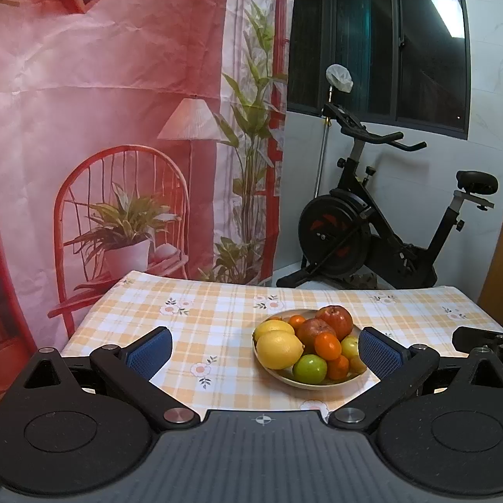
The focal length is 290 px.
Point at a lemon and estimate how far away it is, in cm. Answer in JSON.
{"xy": [279, 349], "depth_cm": 37.5}
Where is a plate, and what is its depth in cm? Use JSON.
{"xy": [284, 375], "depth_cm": 39.5}
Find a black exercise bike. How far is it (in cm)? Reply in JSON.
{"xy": [338, 241], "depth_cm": 154.5}
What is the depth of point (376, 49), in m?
1.46
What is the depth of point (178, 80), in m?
0.64
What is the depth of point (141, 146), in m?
0.63
